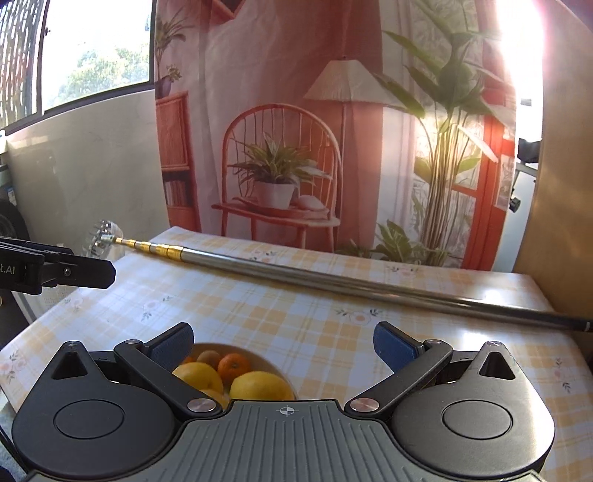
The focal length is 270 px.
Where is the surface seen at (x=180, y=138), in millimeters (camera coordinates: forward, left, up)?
(918, 389, 452)

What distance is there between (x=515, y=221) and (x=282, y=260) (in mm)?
789

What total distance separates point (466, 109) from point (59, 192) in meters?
1.709

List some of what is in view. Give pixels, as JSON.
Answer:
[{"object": "bowl", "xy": [276, 371]}]

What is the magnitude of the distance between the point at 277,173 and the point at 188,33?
64.7cm

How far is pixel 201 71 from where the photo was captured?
763 mm

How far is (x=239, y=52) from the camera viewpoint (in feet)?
2.253

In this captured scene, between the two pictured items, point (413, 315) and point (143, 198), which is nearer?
point (413, 315)

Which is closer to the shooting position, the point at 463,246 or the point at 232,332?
the point at 232,332

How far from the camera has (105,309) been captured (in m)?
0.394

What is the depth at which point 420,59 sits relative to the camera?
509 millimetres

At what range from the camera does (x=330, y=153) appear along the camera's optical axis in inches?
29.25

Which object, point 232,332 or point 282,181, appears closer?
point 232,332

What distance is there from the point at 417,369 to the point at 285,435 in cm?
4.5

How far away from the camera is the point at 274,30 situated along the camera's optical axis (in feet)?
2.017

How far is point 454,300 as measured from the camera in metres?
0.360

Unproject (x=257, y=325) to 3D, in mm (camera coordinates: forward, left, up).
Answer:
(373, 36, -91)

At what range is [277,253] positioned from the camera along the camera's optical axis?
1.861ft
